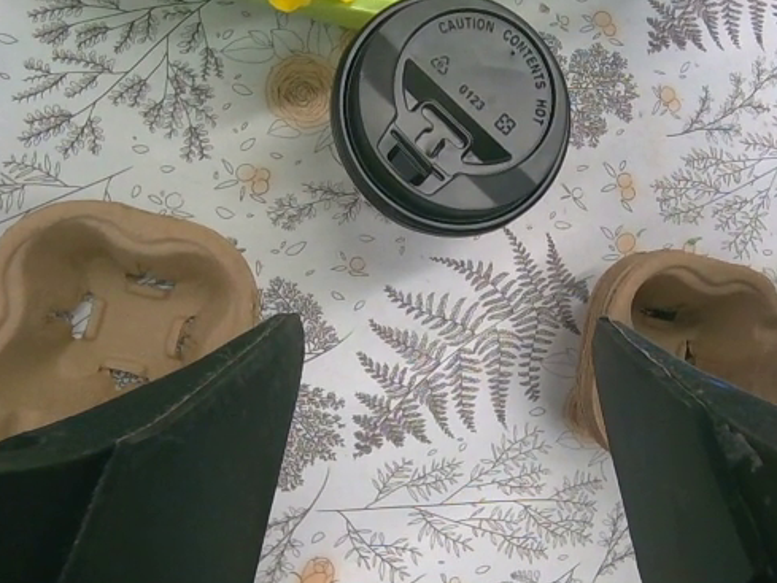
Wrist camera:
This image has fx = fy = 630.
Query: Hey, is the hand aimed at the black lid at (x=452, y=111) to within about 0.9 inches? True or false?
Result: True
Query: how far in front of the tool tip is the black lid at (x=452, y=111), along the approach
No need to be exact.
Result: ~4 inches
